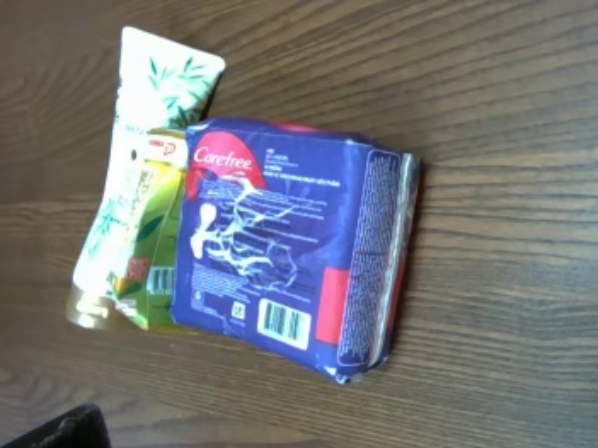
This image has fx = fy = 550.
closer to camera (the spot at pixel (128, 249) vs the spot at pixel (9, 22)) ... The spot at pixel (128, 249).
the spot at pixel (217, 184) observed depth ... 31.7 centimetres.
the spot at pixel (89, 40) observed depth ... 50.6 centimetres.
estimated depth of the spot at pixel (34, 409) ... 53.8 centimetres.
